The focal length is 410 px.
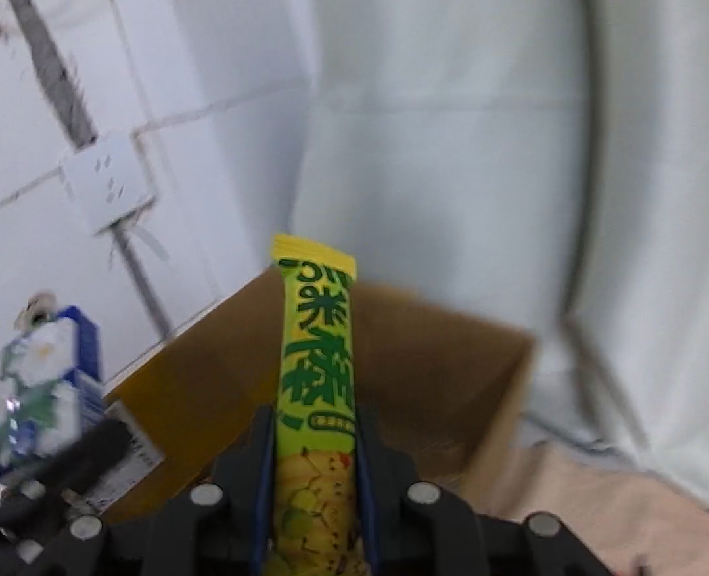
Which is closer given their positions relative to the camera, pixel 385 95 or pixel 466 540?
pixel 466 540

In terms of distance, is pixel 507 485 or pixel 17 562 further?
pixel 507 485

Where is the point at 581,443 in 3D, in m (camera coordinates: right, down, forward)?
(0.234, 0.151, 0.343)

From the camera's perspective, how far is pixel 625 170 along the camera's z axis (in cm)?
18.1

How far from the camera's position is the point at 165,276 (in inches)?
17.06

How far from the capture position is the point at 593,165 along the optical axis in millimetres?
200

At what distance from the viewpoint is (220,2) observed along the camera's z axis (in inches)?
10.48

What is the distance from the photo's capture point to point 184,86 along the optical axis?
33.8cm

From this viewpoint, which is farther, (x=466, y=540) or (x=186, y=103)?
(x=186, y=103)

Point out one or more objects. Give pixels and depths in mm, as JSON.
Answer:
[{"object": "green snack bar", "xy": [315, 393], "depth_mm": 114}]

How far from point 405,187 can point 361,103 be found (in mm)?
64

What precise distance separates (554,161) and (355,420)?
18.3 centimetres

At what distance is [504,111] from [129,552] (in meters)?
0.239

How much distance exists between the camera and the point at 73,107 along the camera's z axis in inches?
11.80

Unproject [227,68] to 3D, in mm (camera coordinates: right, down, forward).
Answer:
(-101, -186, 293)

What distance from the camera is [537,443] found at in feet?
1.185

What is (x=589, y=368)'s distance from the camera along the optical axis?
0.971ft

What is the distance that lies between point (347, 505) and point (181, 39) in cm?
37.8
